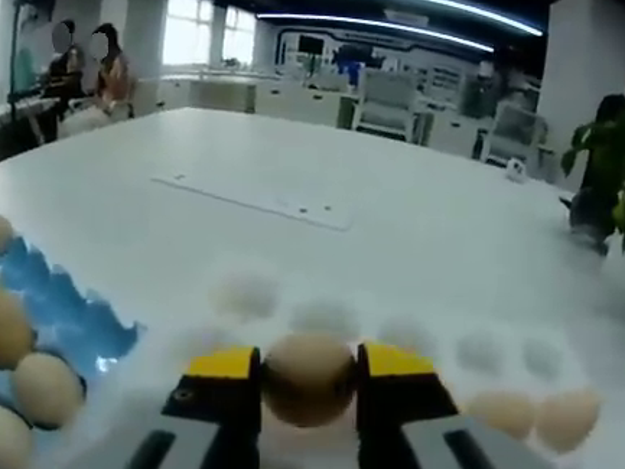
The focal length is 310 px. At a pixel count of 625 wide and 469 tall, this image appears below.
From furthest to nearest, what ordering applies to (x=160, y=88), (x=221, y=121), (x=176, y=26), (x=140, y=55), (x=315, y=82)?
(x=176, y=26)
(x=140, y=55)
(x=160, y=88)
(x=315, y=82)
(x=221, y=121)

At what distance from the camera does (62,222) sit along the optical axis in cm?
26.7

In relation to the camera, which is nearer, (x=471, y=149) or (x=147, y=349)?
(x=147, y=349)

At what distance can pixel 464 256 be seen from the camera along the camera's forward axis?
1.060ft

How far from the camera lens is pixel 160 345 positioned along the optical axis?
0.144 metres

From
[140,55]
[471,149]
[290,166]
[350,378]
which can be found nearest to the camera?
[350,378]

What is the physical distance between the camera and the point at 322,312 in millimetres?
229

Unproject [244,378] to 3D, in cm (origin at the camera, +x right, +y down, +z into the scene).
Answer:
(-2.0, 4.3, 8.1)

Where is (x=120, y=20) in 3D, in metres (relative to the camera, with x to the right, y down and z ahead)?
(-2.541, -2.721, 2.617)

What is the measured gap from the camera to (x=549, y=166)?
78.87 inches

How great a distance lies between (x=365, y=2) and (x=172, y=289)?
6.572 metres

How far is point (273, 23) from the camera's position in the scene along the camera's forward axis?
527.5 centimetres

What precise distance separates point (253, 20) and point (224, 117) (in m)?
6.024

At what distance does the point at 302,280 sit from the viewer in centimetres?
26.0

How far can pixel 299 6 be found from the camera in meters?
4.970

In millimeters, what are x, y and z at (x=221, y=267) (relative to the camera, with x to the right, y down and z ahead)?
(-80, 30, 259)

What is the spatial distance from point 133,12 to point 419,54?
5365mm

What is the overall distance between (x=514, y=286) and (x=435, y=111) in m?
2.294

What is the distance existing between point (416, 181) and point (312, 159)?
201 mm

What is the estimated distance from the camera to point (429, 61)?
521.7 cm

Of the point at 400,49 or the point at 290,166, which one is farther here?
the point at 400,49

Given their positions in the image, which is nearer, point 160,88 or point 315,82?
point 315,82

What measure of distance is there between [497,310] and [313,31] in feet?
21.842
